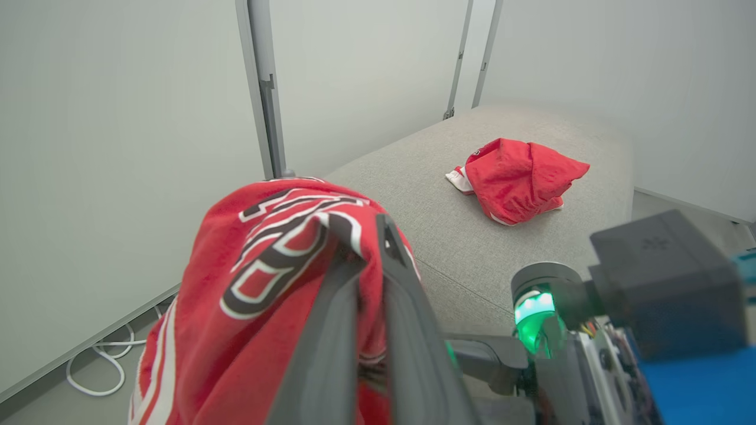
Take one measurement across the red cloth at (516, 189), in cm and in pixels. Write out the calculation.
Physical span ≈ 12.9 cm
Edge pixels: (503, 223), (536, 143)
Apparent span = √((536 - 503)² + (223 - 143)²) = 87 px
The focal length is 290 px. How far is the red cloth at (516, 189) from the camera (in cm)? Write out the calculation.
Depth = focal length · physical span / apparent span = 290 · 12.9 / 87 = 43.0 cm
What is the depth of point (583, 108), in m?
1.195
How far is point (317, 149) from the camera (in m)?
0.899
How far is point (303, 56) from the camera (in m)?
0.725
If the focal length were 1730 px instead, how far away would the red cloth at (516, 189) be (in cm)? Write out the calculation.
Depth = focal length · physical span / apparent span = 1730 · 12.9 / 87 = 256.5 cm
